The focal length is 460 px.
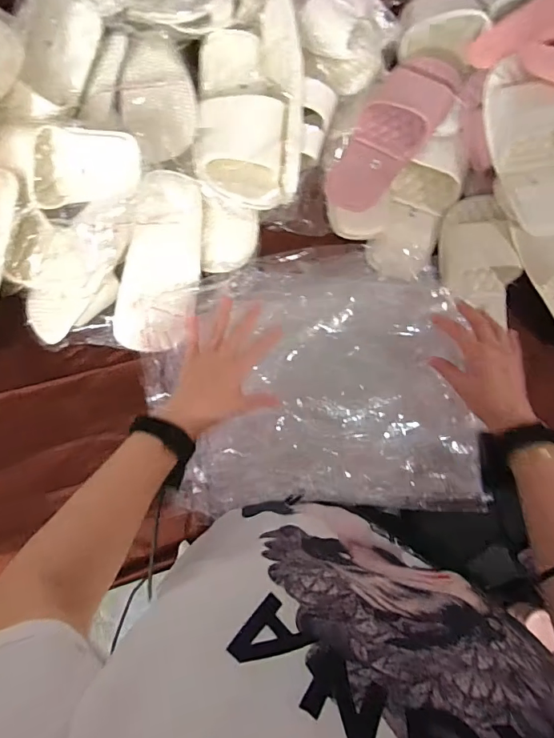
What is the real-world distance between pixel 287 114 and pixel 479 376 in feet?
1.35

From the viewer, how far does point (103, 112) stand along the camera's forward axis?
0.61 m

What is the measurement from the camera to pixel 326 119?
59.7 cm

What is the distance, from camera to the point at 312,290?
0.64m

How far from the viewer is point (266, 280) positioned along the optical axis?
0.63 m

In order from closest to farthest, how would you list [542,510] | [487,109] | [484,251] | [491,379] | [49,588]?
[49,588] < [542,510] < [491,379] < [487,109] < [484,251]

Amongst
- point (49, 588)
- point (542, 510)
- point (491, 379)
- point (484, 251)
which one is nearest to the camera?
point (49, 588)

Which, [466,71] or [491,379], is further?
[466,71]

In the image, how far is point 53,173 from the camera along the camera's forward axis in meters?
0.59

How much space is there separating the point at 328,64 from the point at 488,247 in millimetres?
334

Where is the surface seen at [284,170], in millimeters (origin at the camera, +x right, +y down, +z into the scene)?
(10, -261, 601)

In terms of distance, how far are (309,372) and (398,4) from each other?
22.91 inches

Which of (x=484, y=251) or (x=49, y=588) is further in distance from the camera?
(x=484, y=251)

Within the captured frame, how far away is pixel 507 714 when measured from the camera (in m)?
0.24

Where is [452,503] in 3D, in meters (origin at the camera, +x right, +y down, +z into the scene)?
(0.215, 0.165, 0.560)

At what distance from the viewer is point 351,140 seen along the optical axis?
625 millimetres

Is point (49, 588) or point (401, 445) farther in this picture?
point (401, 445)

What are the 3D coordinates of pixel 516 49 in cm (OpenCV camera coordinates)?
(32.7, -43.7, 62.5)

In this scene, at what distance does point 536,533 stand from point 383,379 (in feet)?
0.81

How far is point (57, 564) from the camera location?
35.6cm

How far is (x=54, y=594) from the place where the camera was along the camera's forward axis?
33.9 cm

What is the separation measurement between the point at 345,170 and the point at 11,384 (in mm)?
555

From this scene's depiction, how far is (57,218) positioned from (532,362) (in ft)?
2.21
